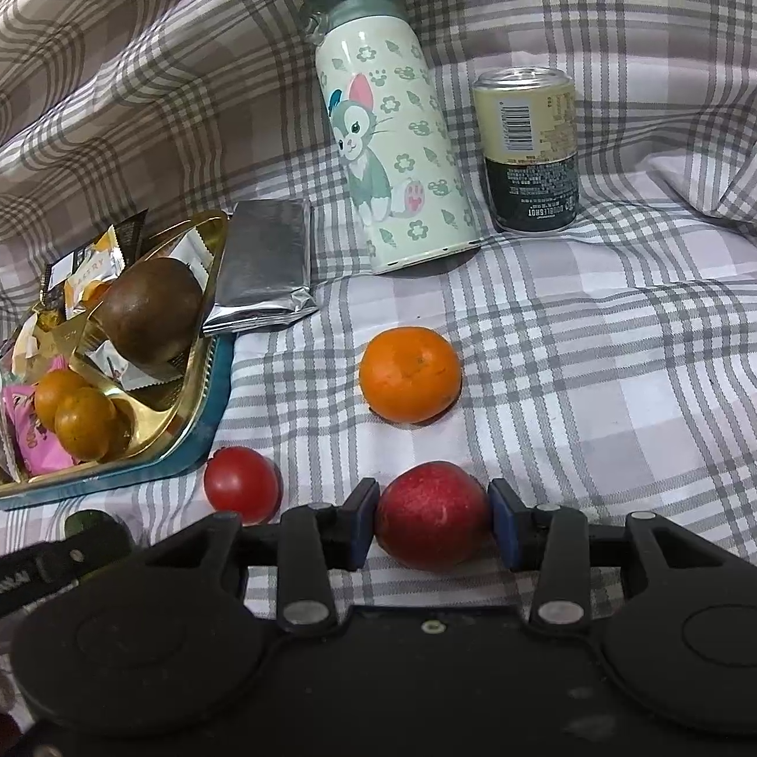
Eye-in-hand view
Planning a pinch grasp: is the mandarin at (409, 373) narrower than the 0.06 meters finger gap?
Yep
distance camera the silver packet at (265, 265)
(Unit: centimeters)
23.7 centimeters
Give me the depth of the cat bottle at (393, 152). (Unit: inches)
7.8 inches
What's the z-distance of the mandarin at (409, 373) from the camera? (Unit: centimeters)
17.3 centimeters
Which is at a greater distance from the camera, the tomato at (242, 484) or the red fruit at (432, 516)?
The tomato
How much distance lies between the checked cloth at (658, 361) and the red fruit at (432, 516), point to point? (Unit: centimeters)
13.0 centimeters
